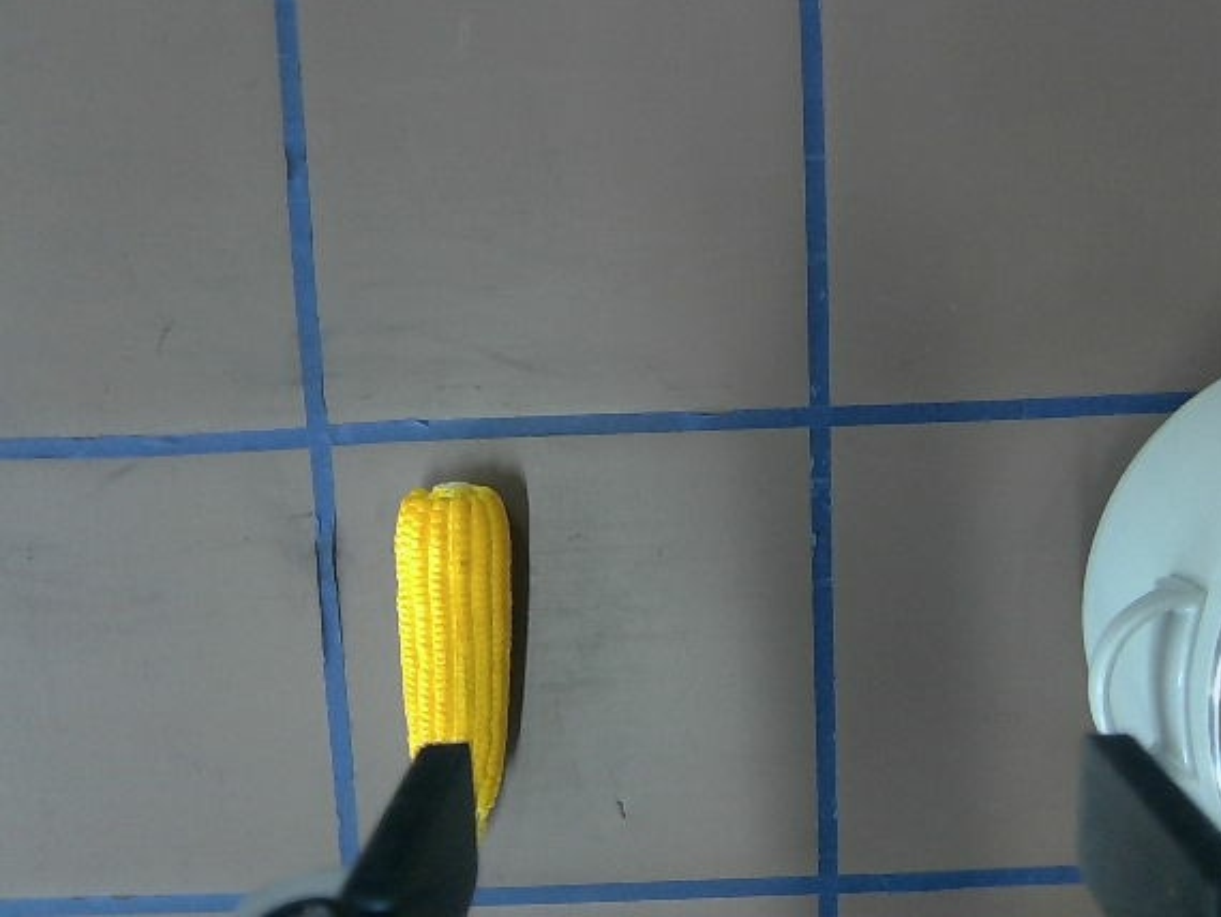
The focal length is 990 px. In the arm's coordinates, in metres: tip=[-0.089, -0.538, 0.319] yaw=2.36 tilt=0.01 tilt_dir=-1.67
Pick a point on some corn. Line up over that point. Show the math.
Corn: at (457, 628)
Going straight down, the gripper lands at: (723, 463)
Offset right in the picture ≈ -0.118 m
Offset up in the picture ≈ -0.067 m
Picture right, in the arm's axes = (cos(yaw), sin(yaw)) = (cos(2.36), sin(2.36)) = (-0.710, 0.704)
Picture up, in the arm's axes = (-sin(yaw), cos(yaw)) = (-0.704, -0.710)
Move = offset right · picture right + offset up · picture up = -0.118 · (-0.710, 0.704) + (-0.067) · (-0.704, -0.710) = (0.131, -0.036) m
Target = tip + move = (-0.089, -0.538) + (0.131, -0.036) = (0.042, -0.574) m
Distance to move = √(0.131² + (-0.036)²) = 0.136 m
Lined up to begin with (within 0.02 m)? 0.136 ≥ 0.02, so no
